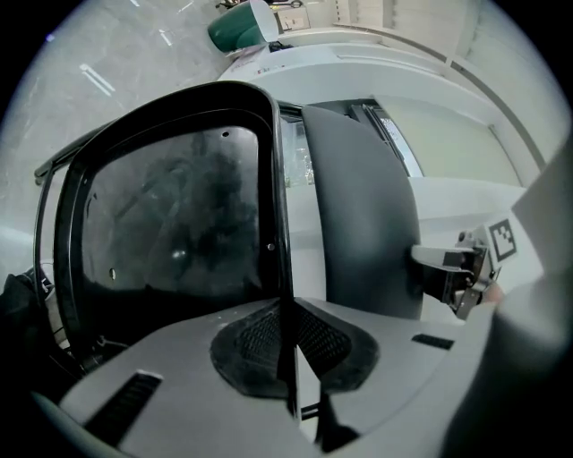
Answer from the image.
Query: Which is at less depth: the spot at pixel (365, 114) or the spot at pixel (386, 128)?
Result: the spot at pixel (386, 128)
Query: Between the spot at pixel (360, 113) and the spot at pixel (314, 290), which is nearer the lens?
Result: the spot at pixel (314, 290)
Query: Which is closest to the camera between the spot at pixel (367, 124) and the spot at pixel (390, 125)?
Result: the spot at pixel (390, 125)
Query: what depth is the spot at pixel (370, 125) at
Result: about 587 millimeters
